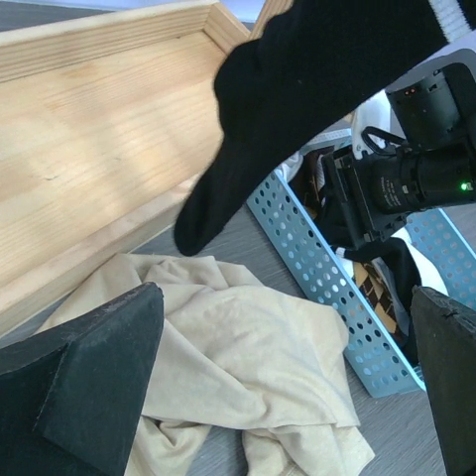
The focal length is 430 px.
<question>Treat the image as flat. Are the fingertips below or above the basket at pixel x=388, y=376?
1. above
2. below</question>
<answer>1.</answer>
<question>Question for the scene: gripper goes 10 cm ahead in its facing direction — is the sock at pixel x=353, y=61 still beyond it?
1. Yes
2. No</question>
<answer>2.</answer>
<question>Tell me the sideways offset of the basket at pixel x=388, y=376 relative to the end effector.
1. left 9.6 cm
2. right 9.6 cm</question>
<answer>2.</answer>
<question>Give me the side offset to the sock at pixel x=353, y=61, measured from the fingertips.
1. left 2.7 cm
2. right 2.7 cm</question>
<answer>2.</answer>
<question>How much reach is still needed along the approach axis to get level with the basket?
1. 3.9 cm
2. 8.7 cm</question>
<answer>2.</answer>
